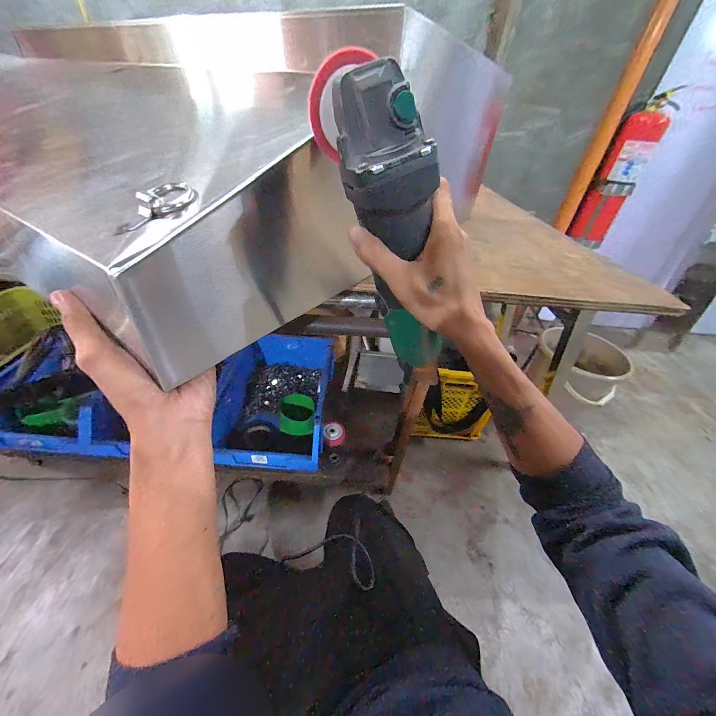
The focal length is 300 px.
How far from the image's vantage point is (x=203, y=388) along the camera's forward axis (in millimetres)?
267

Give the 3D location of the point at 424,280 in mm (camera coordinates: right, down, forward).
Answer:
(57, -66, 256)

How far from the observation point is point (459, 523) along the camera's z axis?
0.91 meters

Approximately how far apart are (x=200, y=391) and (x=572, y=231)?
5.856 feet

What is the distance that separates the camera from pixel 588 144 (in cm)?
120.3

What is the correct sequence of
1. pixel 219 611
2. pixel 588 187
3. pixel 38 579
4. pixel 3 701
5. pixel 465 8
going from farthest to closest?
pixel 588 187, pixel 465 8, pixel 38 579, pixel 3 701, pixel 219 611

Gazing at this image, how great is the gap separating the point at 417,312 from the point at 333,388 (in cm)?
84.5

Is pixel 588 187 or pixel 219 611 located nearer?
pixel 219 611

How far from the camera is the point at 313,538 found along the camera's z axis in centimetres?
82.9

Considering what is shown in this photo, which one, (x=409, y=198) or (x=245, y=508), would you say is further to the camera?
(x=245, y=508)

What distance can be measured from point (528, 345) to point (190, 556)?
5.137 ft

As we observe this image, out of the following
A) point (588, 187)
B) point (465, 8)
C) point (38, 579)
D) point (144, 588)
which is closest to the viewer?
point (144, 588)

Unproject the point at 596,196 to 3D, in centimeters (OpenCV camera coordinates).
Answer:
(107.5, -72.5, 136.0)

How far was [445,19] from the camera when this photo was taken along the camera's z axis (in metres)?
1.09

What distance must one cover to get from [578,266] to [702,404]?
1451 mm

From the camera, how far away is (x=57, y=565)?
2.504 feet

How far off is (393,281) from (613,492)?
0.961 ft

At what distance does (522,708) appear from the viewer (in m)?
0.64

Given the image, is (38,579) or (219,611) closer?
(219,611)

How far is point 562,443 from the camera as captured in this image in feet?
0.98

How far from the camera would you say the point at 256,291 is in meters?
0.44

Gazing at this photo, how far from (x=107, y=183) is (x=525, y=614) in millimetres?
1145

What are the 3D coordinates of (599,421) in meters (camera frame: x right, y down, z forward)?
(0.921, 0.243, 1.151)
